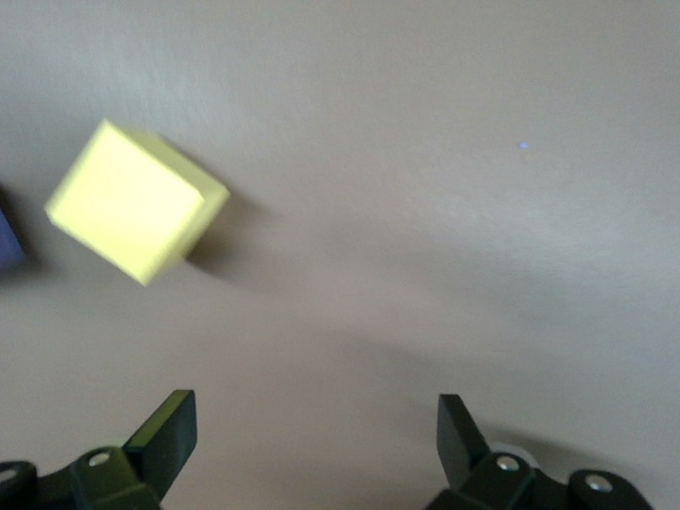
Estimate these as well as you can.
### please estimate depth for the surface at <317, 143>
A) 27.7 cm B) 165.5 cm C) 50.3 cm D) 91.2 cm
A

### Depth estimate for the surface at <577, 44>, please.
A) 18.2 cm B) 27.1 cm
B

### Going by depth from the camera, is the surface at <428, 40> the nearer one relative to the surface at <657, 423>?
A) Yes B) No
A

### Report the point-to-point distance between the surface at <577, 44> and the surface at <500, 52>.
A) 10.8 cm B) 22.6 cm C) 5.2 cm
C

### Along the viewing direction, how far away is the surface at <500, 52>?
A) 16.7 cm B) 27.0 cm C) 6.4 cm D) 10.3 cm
B

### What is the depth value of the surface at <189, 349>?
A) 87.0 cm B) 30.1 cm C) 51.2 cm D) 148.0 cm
B

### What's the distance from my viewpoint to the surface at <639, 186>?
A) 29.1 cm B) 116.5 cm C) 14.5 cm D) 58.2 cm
A

